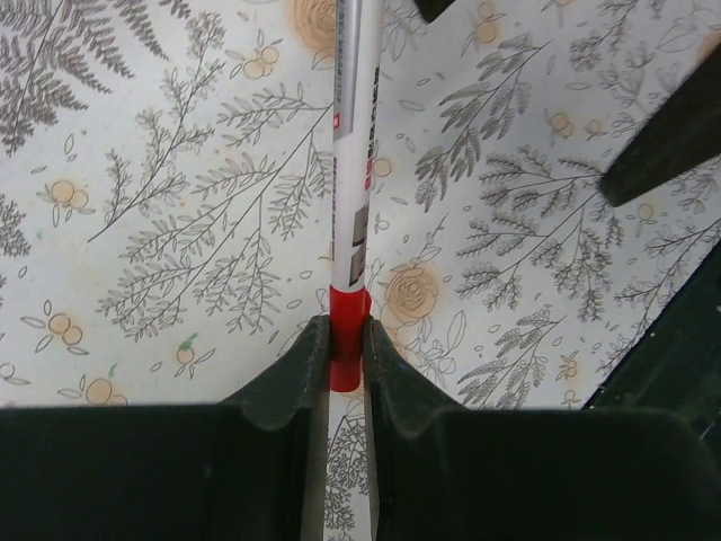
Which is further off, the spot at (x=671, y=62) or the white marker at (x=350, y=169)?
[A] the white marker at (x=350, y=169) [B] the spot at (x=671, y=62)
[B]
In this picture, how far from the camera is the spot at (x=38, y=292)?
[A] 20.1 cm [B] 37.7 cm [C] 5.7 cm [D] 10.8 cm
[A]
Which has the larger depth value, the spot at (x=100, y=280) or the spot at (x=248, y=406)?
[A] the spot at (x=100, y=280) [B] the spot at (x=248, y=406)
[A]
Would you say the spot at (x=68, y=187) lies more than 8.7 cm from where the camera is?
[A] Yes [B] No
[A]
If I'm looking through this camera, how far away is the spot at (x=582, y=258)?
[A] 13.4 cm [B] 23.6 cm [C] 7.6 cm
[B]
